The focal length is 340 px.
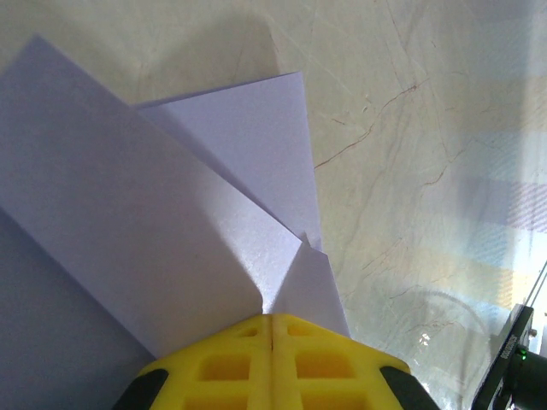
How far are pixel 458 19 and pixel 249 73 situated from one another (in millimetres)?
130

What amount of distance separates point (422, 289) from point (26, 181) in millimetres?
176

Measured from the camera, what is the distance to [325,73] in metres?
0.10

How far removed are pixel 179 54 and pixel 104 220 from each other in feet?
0.11

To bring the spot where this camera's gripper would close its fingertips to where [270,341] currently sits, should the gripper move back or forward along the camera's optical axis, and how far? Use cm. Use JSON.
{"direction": "back", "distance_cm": 1.9}

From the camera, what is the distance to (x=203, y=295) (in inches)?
3.02

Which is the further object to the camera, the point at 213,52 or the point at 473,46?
the point at 473,46

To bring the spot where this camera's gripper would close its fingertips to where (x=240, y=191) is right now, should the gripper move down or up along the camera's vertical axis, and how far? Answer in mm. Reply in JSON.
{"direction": "up", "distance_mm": 39}

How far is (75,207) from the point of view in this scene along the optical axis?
5.6cm

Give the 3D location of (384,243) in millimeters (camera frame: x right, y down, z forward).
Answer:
(47, 15, 136)

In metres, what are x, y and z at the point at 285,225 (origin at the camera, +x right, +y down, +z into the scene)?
(0.005, 0.005, 0.093)

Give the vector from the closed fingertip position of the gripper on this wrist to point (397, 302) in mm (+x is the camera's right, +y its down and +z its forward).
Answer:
(58, 9, 61)

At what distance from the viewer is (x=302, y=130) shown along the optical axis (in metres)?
0.09

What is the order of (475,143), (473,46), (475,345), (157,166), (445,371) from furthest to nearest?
(475,345) > (445,371) > (475,143) > (473,46) > (157,166)

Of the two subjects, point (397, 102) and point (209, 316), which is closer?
point (209, 316)

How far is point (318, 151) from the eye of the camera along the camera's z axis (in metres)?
0.10

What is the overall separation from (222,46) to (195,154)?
24mm

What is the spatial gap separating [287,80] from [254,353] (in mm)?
65

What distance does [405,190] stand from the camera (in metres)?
0.14

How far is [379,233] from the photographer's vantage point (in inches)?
5.17

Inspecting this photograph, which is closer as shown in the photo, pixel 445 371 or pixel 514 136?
pixel 445 371

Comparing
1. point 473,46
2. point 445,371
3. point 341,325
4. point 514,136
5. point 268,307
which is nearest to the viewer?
point 268,307

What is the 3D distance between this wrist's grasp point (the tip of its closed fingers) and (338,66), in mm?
79

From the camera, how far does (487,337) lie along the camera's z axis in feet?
1.00

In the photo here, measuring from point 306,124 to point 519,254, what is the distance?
0.37m

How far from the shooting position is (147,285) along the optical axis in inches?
2.64

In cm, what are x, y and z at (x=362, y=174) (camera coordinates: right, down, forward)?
(3.3, -1.1, 11.6)
